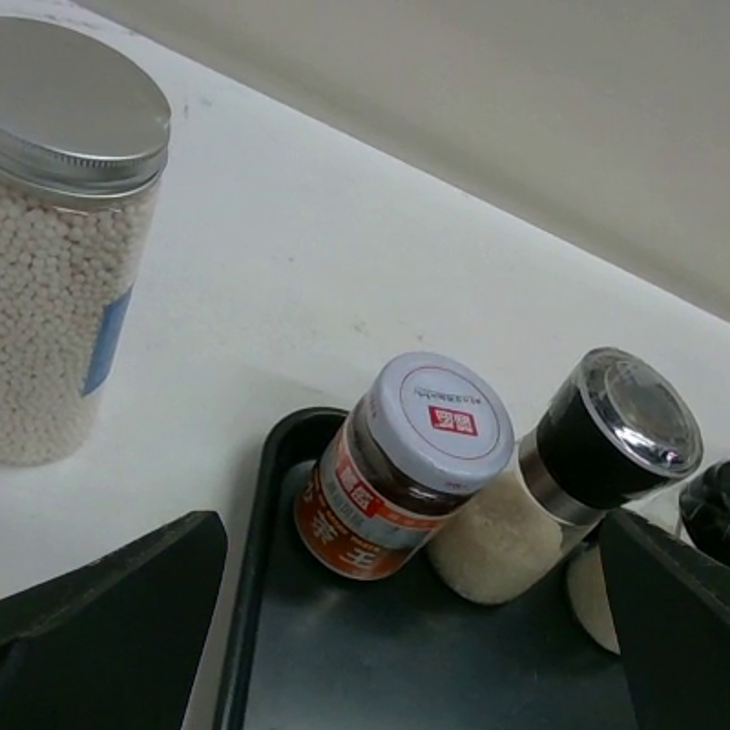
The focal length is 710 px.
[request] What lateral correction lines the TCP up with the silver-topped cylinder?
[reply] 11.1 centimetres left
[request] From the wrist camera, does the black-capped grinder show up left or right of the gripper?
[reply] Right
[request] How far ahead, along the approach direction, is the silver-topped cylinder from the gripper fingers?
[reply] Approximately 8.7 centimetres
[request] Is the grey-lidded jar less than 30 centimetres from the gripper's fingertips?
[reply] Yes
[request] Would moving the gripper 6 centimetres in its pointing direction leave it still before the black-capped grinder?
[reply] Yes
